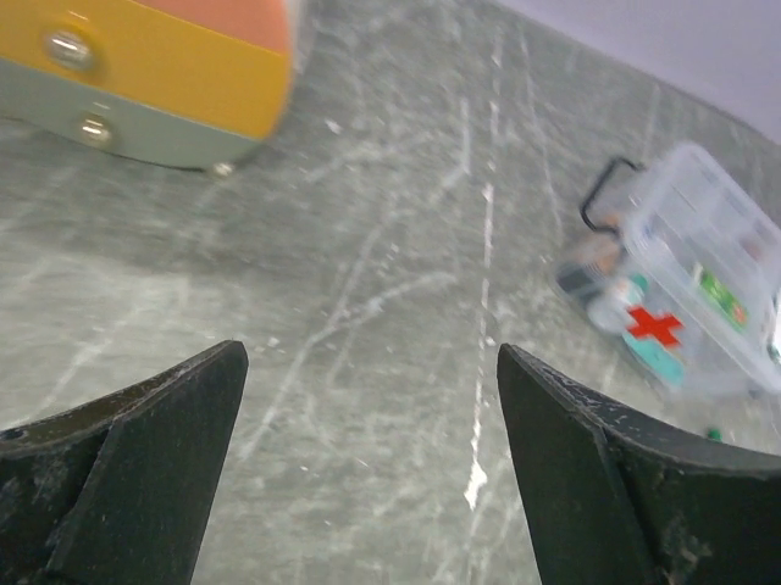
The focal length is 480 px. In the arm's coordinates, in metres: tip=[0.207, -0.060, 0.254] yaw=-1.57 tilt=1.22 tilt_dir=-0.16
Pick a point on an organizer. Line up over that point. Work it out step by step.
Organizer: pixel (674, 274)
Spot straight below the gripper: (268, 413)
Gap right in the image ≈ 0.310 m
Gap up in the image ≈ 0.118 m
Image right, in the arm's axes = (cos(yaw), sin(yaw)) = (cos(-1.57), sin(-1.57)) = (0.001, -1.000)
Image up, in the arm's axes = (-sin(yaw), cos(yaw)) = (1.000, 0.001)
Move = gap right × image right + gap up × image up = 0.310 × (0.001, -1.000) + 0.118 × (1.000, 0.001) = (0.118, -0.310) m
Goal = tip + move = (0.207, -0.060) + (0.118, -0.310) = (0.325, -0.370) m
Distance to move = √(0.118² + (-0.310)²) = 0.332 m
Lined up before moving (within 0.02 m)? 0.332 ≥ 0.02, so no
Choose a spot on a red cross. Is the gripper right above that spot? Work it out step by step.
Red cross: pixel (660, 328)
Spot straight below the gripper: (268, 413)
Gap right in the image ≈ 0.350 m
Gap up in the image ≈ 0.087 m
Image right, in the arm's axes = (cos(yaw), sin(yaw)) = (cos(-1.57), sin(-1.57)) = (0.001, -1.000)
Image up, in the arm's axes = (-sin(yaw), cos(yaw)) = (1.000, 0.001)
Move = gap right × image right + gap up × image up = 0.350 × (0.001, -1.000) + 0.087 × (1.000, 0.001) = (0.087, -0.350) m
Goal = tip + move = (0.207, -0.060) + (0.087, -0.350) = (0.294, -0.410) m
Distance to move = √(0.087² + (-0.350)²) = 0.361 m
Lined up (within 0.02 m)? 0.361 ≥ 0.02, so no
